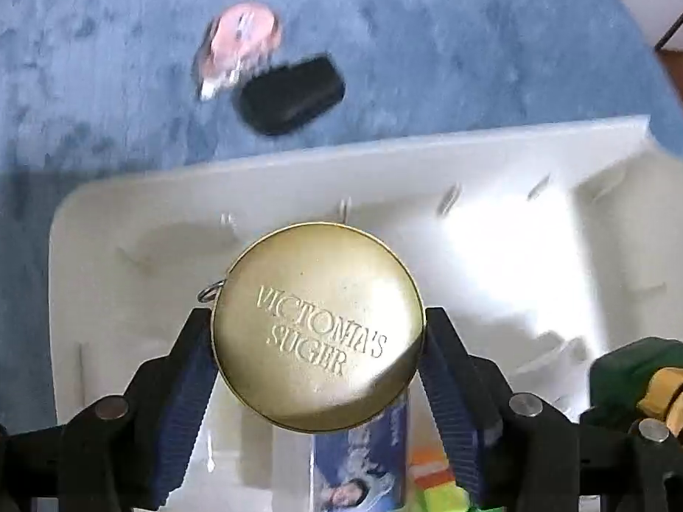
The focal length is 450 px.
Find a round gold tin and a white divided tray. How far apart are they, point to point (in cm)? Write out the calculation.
Round gold tin: pixel (319, 325), depth ≈ 10.1 cm
White divided tray: pixel (620, 182), depth ≈ 22.6 cm
Offset in the image plane ≈ 18.6 cm
Depth offset = 22.6 - 10.1 = 12.5 cm
Distance = √(offset in the image plane² + depth offset²) = √(18.6² + 12.5²) = 22.4 cm
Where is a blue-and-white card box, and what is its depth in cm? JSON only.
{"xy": [362, 477], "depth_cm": 16.3}
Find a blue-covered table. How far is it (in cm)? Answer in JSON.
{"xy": [56, 5], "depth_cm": 31.2}
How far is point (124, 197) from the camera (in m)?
0.175
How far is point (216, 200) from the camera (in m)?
0.193
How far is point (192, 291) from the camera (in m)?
0.235
